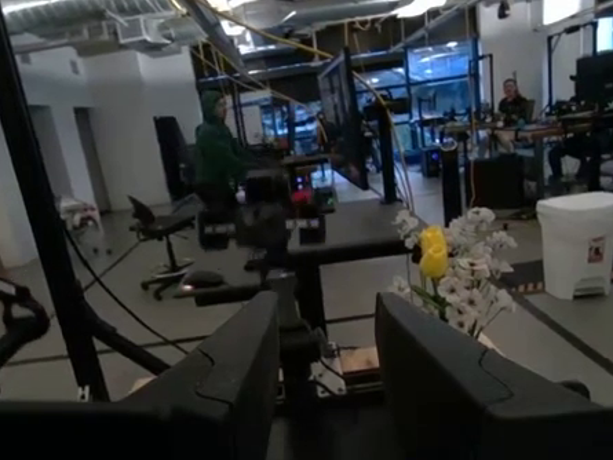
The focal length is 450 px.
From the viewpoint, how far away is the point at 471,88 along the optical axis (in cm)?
563.0

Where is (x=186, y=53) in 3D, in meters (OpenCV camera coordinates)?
(-1.597, -2.352, 5.872)

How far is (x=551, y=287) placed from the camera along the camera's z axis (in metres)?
2.937

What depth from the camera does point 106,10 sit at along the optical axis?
4508 mm

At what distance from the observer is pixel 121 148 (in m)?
5.984

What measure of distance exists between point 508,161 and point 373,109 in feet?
12.772

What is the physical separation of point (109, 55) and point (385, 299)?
6.631m

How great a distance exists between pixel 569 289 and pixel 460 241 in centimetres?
266.8

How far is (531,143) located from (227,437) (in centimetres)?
545.5

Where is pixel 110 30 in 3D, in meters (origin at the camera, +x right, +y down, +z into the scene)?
(-2.333, -2.372, 5.209)

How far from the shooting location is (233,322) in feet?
0.277

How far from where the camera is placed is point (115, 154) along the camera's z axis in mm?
5989

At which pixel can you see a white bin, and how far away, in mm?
[584,245], 2717 mm

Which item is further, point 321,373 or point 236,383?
point 321,373

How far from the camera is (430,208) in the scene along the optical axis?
4.796 m

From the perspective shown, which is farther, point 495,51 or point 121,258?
point 495,51

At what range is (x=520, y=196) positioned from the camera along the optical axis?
4848 mm

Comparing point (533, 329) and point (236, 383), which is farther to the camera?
point (533, 329)
